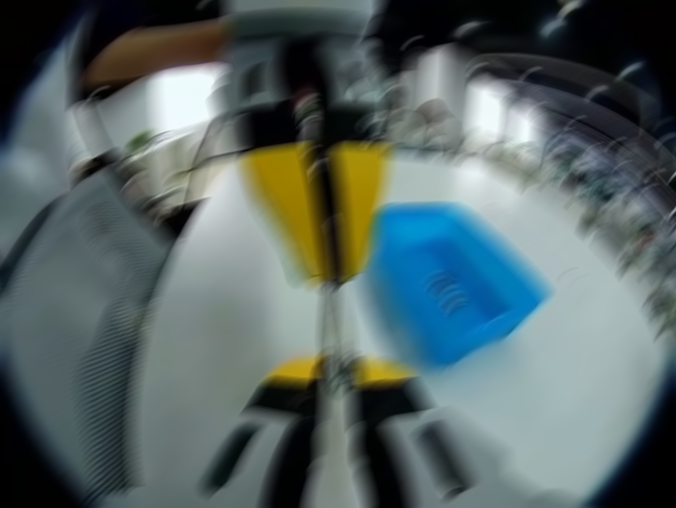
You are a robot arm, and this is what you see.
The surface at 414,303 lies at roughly 0.169m from the camera.
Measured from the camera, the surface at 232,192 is 0.400m away.
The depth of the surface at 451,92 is 2.834m.
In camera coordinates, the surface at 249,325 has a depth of 0.171m.
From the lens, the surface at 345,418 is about 0.118m away.
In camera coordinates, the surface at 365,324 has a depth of 0.179m.
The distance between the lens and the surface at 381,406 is 0.064m.
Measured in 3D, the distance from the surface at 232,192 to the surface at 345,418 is 0.430m.
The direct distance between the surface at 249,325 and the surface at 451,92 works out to 4.567m.
